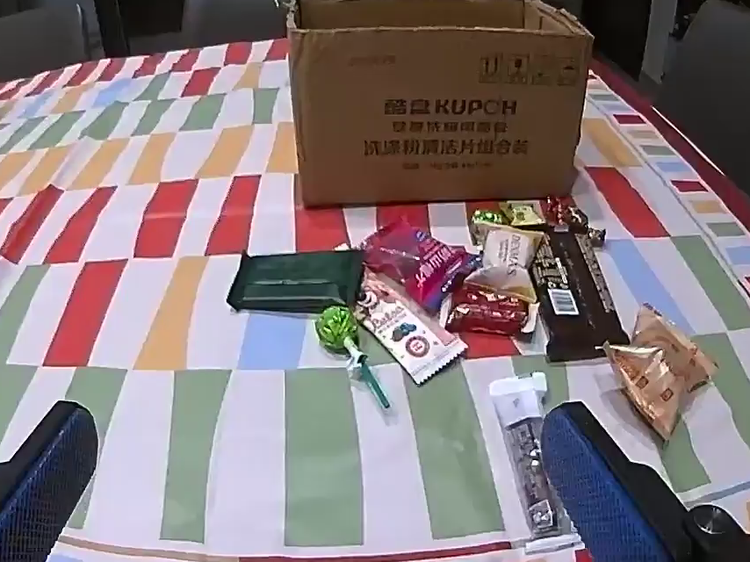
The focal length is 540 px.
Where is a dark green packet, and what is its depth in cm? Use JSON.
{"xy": [283, 284], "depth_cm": 36.1}
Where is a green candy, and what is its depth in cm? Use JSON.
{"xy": [336, 327], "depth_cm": 31.7}
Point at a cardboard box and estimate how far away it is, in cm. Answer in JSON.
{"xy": [420, 97], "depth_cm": 38.1}
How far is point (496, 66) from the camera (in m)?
0.36
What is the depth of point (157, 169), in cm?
52.6
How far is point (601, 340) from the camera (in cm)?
30.2
